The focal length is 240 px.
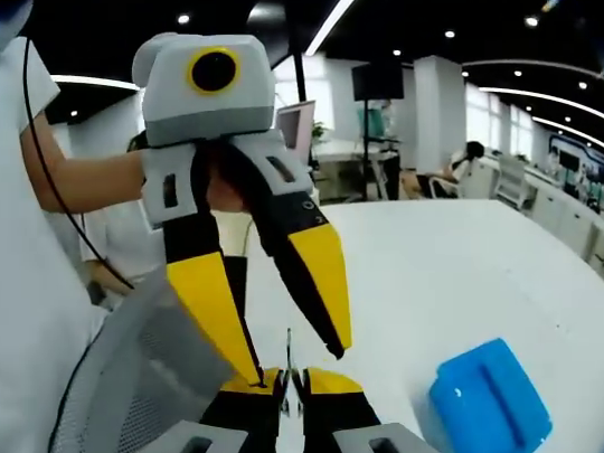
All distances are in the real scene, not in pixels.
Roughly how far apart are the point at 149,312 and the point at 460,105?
15.609 ft

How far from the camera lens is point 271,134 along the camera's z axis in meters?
0.135

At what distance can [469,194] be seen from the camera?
2656mm

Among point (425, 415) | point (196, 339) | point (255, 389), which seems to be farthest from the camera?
point (196, 339)

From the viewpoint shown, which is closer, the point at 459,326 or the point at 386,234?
the point at 459,326

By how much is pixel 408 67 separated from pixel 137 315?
5.401 meters

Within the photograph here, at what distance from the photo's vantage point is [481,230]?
584mm

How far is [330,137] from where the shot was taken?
4.341 meters

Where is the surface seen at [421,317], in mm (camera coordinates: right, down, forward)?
(192, 138, 323)

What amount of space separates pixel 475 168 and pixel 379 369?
3.306 metres

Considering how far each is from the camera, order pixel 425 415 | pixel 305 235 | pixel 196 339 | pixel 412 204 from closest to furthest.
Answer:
pixel 305 235 → pixel 425 415 → pixel 196 339 → pixel 412 204

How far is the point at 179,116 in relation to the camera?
0.101m

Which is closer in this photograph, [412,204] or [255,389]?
[255,389]

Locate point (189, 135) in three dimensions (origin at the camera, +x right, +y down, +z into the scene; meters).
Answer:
(-0.061, -0.052, 0.115)

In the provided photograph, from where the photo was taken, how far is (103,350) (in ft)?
0.452

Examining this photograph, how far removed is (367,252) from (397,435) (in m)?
0.480

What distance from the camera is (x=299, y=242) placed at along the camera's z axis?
0.310ft

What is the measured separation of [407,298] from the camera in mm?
366

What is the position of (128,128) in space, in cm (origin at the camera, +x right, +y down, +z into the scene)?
(-358.4, -222.5, 369.2)

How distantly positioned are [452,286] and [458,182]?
6.732ft

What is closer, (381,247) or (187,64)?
(187,64)

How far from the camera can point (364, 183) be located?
6.998 ft

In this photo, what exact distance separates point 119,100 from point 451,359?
593.5cm
